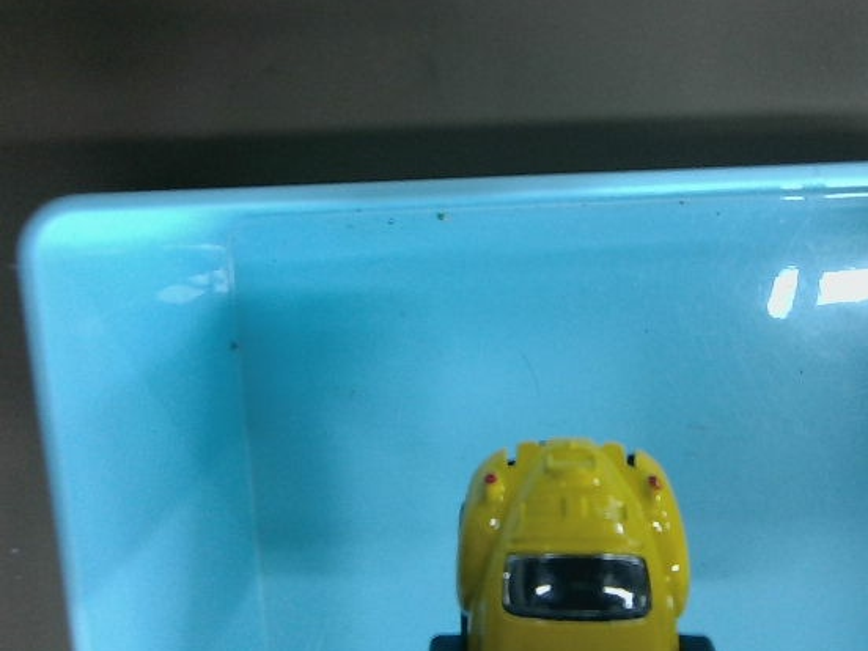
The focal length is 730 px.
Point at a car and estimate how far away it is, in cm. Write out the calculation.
Pixel: (571, 533)
Opposite edges: (458, 549), (686, 549)
Size in the image = 686 - 458 = 228 px
Physical size ≈ 4.4 cm
Depth = focal length × physical size / size in the image = 730 × 4.4 / 228 = 14.1 cm
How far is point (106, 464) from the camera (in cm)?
19.3
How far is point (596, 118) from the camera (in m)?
0.259
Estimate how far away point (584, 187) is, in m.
0.175
